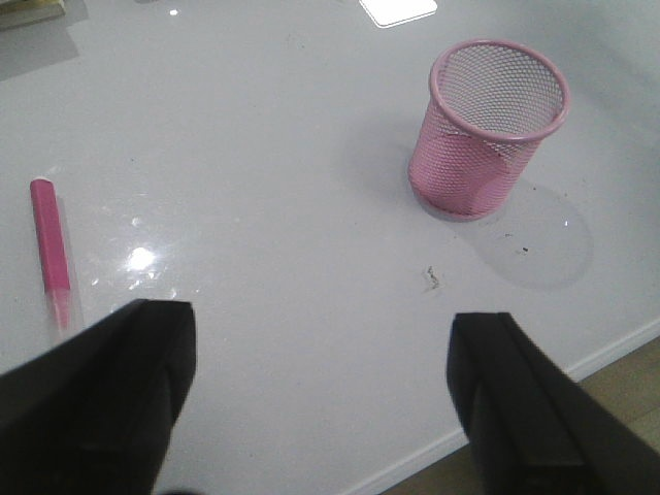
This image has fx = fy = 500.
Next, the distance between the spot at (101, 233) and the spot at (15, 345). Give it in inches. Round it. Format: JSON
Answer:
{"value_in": 4}
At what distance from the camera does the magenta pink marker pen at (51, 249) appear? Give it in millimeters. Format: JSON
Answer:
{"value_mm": 350}
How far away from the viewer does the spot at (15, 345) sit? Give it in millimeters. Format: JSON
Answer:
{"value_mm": 326}
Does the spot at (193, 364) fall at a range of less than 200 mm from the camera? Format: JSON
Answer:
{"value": true}
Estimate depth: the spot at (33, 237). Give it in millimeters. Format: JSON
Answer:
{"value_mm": 365}
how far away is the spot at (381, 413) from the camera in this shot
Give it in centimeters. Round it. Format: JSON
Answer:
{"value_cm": 31}
